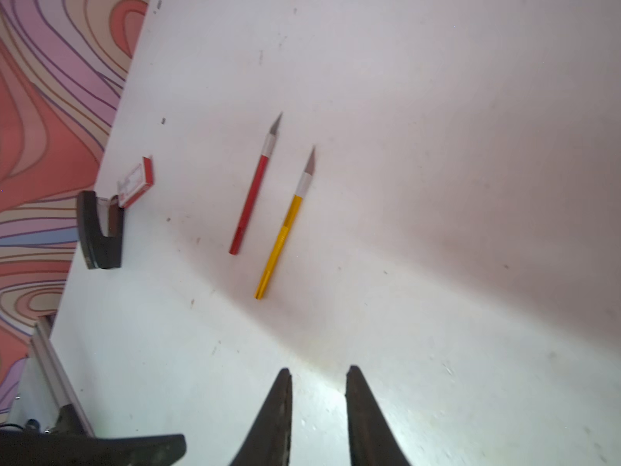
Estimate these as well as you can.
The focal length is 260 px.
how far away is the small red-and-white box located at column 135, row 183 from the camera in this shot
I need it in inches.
14.4

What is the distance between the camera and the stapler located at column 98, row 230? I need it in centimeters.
36.2

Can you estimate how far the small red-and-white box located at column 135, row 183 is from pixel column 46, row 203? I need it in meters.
0.233

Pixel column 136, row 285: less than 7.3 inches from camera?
no

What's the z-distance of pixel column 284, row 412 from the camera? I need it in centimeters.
7.1

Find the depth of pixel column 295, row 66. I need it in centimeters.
25.4

